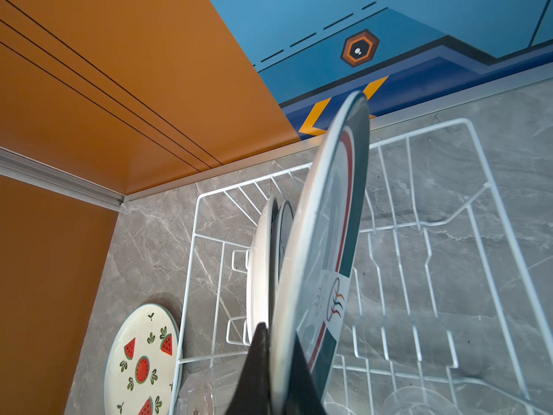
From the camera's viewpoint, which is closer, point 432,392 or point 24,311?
point 432,392

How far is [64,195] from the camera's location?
2.028ft

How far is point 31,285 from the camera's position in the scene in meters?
0.541

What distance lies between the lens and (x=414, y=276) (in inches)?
11.21

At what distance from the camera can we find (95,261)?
0.655m

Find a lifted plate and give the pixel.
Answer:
(325, 222)

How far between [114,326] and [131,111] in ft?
1.442

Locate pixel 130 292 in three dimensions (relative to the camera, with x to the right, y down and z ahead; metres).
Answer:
(-0.335, 0.182, 0.536)

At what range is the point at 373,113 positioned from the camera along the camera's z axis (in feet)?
1.290

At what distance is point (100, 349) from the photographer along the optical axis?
528 millimetres

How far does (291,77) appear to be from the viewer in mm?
336

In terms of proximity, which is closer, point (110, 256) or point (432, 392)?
point (432, 392)

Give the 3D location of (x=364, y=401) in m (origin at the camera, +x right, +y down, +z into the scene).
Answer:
(0.101, 0.207, 0.272)

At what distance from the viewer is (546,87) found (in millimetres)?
277

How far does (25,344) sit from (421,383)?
0.771 m

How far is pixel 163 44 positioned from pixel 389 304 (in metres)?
0.419

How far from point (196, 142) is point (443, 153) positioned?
1.407 feet

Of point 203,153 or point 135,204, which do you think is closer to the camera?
point 203,153
